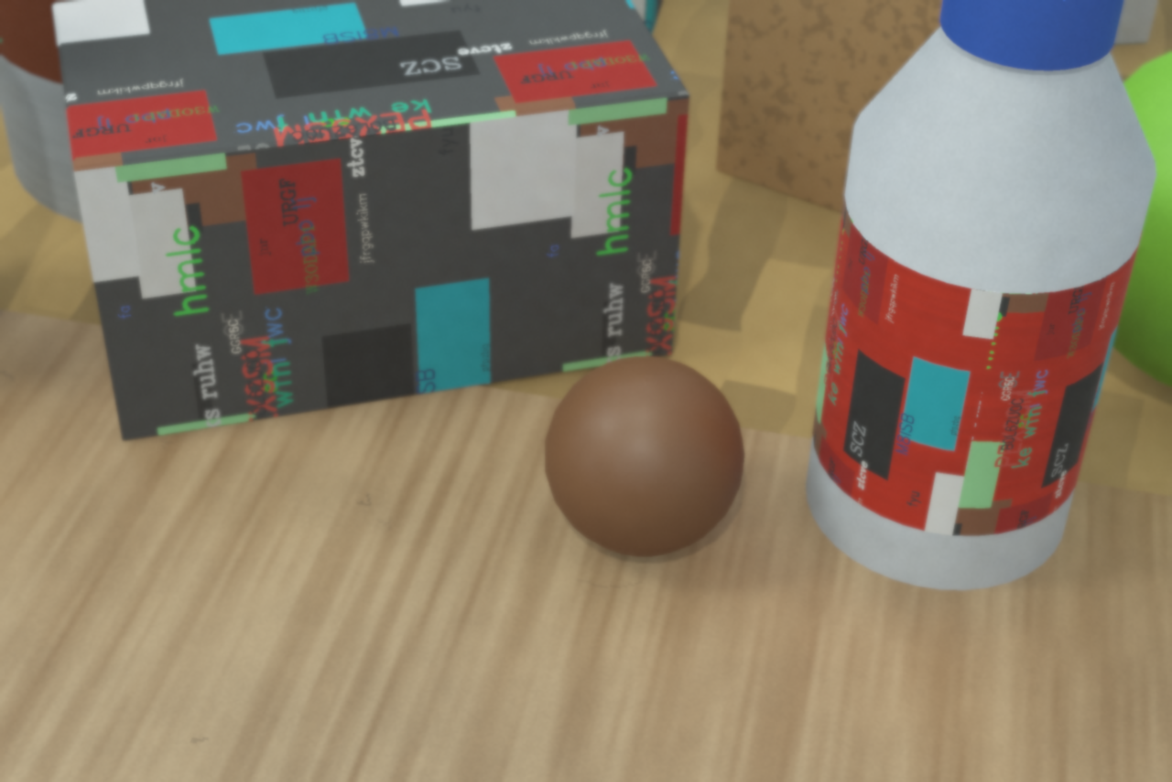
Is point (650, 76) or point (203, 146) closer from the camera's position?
point (203, 146)

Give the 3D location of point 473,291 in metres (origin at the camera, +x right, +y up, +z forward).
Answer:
(-0.024, 0.021, 0.397)

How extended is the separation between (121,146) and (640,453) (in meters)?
0.117

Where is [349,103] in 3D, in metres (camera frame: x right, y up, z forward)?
(-0.048, 0.058, 0.374)

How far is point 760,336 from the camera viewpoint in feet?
1.424

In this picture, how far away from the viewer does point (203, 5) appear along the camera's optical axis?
0.404 m

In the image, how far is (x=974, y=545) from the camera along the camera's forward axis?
361 millimetres

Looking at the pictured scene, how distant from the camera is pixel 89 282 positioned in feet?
1.457

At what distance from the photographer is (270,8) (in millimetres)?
404

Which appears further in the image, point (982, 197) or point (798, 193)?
point (798, 193)

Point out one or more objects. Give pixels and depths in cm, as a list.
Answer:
- box (368,197): 37.5 cm

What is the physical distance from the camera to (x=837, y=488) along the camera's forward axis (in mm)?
370

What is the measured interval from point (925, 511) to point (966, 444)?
0.75 inches

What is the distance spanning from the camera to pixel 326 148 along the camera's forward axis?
0.365 metres

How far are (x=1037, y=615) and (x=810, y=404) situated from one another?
0.076 metres

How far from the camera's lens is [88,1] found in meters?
0.404

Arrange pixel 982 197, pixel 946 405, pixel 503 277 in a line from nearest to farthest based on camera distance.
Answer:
pixel 982 197 < pixel 946 405 < pixel 503 277

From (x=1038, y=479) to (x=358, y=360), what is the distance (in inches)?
5.73
